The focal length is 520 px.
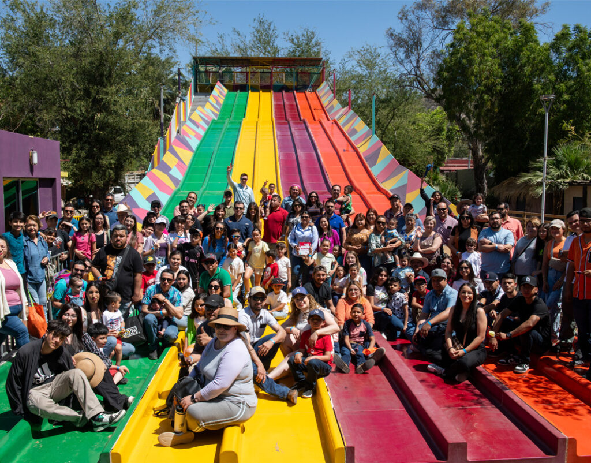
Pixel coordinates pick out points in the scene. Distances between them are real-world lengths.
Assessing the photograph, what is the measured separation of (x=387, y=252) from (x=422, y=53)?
1182 inches

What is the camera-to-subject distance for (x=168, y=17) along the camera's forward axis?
104ft

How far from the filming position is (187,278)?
6977 millimetres

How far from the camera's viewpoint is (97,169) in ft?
73.9

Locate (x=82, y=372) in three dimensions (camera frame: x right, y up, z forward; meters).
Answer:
(-2.00, -1.32, 4.89)

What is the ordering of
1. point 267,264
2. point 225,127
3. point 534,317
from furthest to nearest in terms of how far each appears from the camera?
1. point 225,127
2. point 267,264
3. point 534,317

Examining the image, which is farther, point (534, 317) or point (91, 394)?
point (534, 317)

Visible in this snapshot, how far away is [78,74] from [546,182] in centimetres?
1882

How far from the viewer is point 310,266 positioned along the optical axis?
8133mm

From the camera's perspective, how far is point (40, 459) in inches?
180

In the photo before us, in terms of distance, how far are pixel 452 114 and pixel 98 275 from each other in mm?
21340

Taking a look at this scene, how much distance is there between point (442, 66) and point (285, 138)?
9.97m

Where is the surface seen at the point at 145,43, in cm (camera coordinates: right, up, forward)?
(-925, 1164, 3225)

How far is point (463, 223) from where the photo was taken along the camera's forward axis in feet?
26.8

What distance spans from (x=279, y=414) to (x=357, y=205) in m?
8.97

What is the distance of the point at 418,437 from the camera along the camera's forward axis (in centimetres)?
482

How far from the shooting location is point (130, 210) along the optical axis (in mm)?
10328

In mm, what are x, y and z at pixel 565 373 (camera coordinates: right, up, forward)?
(2927, -1537, 5664)

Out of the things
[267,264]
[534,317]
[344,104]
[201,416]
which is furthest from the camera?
[344,104]

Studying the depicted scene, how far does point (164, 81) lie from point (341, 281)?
1449 inches

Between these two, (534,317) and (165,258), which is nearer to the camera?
(534,317)

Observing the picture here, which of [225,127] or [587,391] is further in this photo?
[225,127]

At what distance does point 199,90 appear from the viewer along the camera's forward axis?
91.5 ft
